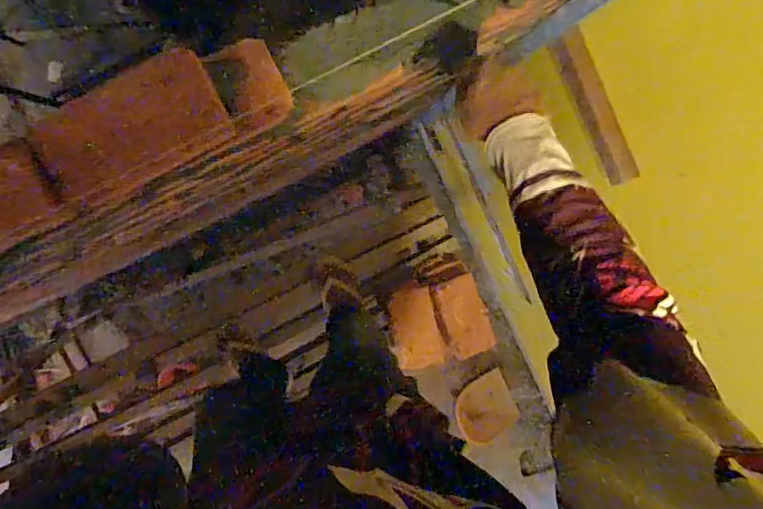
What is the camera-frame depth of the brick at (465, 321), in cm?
121.3
